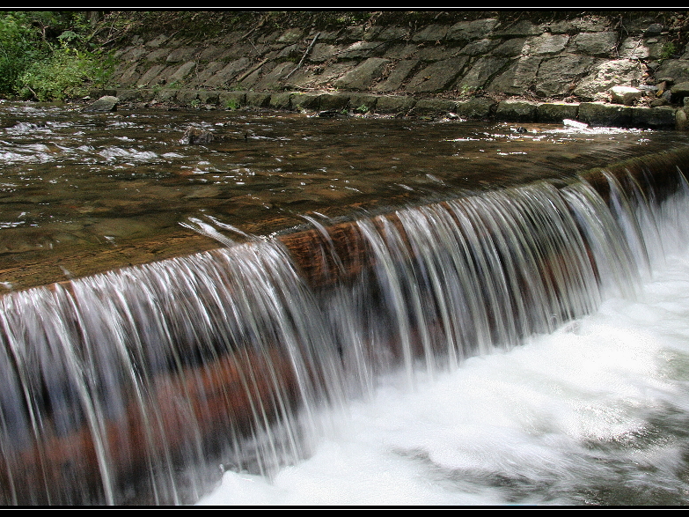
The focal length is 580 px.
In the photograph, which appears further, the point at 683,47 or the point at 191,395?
the point at 683,47

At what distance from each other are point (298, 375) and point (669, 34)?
23.9 ft

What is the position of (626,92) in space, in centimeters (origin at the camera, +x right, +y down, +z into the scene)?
(347, -204, 702)

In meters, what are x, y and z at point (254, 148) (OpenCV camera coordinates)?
(-0.84, -1.04, 5.56)

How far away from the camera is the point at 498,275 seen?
3523 mm

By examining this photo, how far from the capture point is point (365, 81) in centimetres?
921

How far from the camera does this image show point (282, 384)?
100 inches

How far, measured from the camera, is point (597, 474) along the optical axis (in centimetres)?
239

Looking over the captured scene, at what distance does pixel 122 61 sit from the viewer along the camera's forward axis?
13908mm

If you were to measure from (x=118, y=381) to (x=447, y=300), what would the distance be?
5.91ft

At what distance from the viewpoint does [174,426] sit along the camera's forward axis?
222 cm

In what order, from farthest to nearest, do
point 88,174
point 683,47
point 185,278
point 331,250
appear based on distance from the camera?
point 683,47, point 88,174, point 331,250, point 185,278

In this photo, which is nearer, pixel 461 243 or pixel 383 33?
pixel 461 243

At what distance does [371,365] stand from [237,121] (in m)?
5.79

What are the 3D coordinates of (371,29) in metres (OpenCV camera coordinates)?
(0.47, -3.94, 10.03)

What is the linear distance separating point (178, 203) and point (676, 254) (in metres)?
4.19

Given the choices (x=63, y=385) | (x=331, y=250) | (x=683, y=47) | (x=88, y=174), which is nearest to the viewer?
(x=63, y=385)

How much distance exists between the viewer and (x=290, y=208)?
3276mm

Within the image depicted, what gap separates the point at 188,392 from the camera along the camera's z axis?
227 centimetres

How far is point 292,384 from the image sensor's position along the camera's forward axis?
8.49 ft

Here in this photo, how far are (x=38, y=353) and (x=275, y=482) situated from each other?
101 cm

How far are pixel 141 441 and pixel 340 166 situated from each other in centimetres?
288

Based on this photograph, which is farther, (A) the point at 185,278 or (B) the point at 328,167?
(B) the point at 328,167
